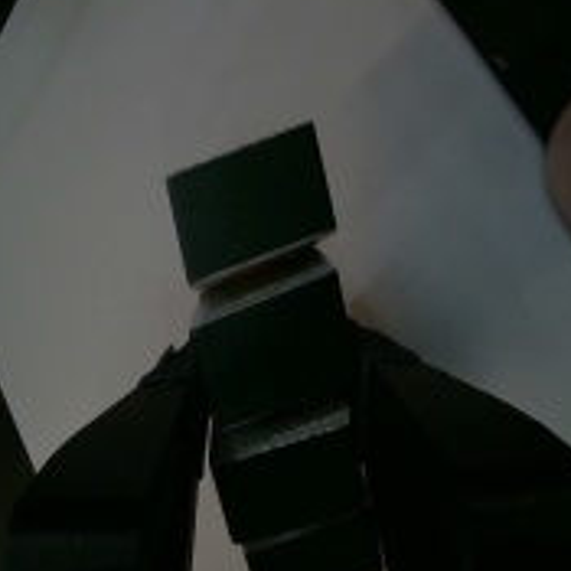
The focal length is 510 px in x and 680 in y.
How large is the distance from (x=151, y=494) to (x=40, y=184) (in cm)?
25.7

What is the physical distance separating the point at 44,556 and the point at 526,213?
176 millimetres

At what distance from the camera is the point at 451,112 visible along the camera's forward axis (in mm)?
198

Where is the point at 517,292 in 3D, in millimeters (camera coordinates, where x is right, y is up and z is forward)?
(84, -2, 190)

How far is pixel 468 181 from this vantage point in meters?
0.196

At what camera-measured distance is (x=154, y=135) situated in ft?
0.841

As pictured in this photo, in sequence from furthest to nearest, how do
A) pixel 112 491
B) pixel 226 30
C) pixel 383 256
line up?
1. pixel 226 30
2. pixel 383 256
3. pixel 112 491

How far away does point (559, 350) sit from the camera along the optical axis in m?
0.185

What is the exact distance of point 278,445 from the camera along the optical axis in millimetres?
105

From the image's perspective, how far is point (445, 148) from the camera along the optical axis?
19.9 centimetres

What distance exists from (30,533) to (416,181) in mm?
171

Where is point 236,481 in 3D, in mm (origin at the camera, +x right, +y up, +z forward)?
(-10, -30, 105)

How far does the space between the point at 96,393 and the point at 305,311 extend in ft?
0.675

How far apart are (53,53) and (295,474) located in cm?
25.9

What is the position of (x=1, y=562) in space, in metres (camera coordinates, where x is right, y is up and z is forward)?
(-0.183, -0.134, 0.312)

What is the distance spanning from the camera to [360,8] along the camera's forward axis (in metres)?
0.212

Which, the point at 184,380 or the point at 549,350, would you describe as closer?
the point at 184,380

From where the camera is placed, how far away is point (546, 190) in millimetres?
185

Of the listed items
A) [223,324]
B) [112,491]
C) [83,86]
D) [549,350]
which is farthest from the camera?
[83,86]

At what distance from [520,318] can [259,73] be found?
13.3 cm

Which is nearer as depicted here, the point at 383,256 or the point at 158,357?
the point at 383,256

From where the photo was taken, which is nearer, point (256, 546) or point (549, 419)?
point (256, 546)

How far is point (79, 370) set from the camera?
28.0 centimetres
